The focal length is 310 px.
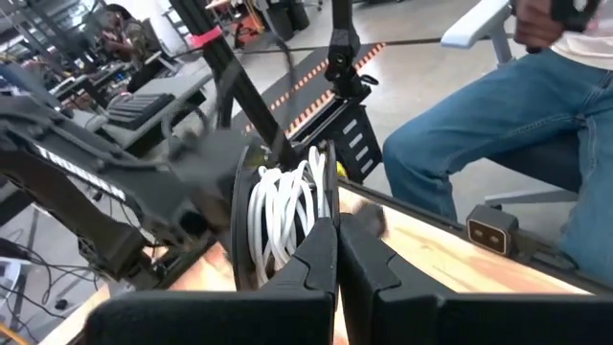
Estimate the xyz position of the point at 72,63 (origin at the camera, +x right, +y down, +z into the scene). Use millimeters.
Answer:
(-2699, -1274, 3498)

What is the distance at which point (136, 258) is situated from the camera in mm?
548

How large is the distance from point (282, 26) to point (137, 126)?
12.297 ft

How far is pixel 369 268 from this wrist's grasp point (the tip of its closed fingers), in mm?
43

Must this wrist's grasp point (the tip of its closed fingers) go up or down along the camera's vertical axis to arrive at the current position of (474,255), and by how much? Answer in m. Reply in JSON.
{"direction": "down", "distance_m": 0.079}

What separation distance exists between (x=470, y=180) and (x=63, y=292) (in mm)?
2571

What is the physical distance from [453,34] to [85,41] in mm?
4193

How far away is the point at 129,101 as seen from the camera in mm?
1089

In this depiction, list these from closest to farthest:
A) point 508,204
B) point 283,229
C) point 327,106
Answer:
point 283,229 < point 327,106 < point 508,204

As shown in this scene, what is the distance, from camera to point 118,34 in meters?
3.499

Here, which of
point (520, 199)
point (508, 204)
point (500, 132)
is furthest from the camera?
point (508, 204)

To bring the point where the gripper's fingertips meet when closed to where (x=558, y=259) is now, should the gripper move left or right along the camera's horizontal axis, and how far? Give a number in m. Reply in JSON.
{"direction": "right", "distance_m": 0.254}

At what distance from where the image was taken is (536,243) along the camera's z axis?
32.8cm

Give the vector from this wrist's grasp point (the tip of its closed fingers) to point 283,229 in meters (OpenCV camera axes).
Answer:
(-0.020, 0.002, 0.010)

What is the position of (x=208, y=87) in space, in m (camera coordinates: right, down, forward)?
(-0.330, -0.288, 1.014)

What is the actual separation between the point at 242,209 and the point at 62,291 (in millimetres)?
2655

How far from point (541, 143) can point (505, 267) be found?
0.471 m

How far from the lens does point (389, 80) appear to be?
2.342 meters

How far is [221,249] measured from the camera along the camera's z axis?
60.6 cm

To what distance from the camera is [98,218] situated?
1.546 feet

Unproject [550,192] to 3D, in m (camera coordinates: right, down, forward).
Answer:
(0.794, 0.055, 1.010)

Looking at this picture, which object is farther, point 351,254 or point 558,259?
point 558,259

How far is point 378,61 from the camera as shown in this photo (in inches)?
105.78

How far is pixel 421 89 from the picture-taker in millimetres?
2074

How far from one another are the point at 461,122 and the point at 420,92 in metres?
1.508

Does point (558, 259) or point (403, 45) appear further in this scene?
point (403, 45)
